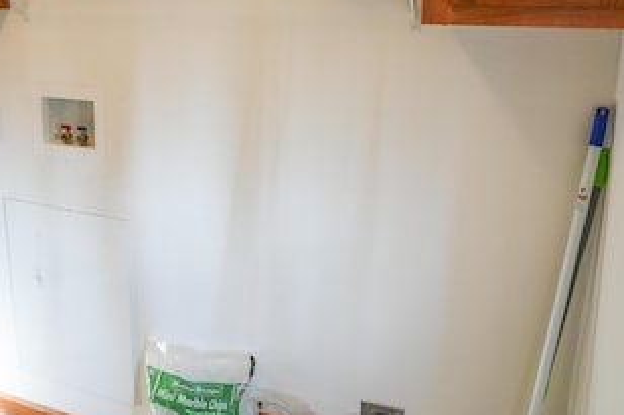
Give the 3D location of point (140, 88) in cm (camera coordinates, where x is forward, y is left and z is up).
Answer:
(171, 52, 36)

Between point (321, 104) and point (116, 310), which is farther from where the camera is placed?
point (116, 310)

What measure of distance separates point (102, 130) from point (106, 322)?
678 mm

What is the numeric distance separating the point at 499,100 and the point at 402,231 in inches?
16.5

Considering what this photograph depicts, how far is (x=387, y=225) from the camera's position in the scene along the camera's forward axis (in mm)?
1679

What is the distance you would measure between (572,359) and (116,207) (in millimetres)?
1326

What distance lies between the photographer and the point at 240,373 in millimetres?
1893

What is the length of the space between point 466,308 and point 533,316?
0.15 meters

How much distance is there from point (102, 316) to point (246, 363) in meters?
0.53

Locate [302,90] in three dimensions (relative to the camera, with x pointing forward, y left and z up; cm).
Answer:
(161, 3, 32)

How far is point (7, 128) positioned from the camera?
1876 mm

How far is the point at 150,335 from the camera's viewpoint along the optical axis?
1979mm

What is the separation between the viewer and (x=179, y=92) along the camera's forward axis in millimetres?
1690

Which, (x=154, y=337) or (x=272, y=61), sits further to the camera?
(x=154, y=337)

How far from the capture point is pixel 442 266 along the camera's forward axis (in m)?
1.69

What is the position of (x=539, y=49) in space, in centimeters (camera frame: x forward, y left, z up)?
(146, -52, 38)

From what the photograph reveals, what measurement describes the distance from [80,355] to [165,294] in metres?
0.46

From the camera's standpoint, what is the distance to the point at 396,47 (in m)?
1.52

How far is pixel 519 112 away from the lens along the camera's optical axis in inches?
59.8

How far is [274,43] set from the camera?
5.20 ft

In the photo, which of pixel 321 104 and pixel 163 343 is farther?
pixel 163 343
